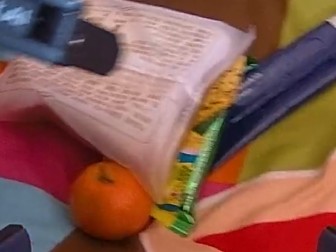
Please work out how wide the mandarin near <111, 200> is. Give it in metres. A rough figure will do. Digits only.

0.04

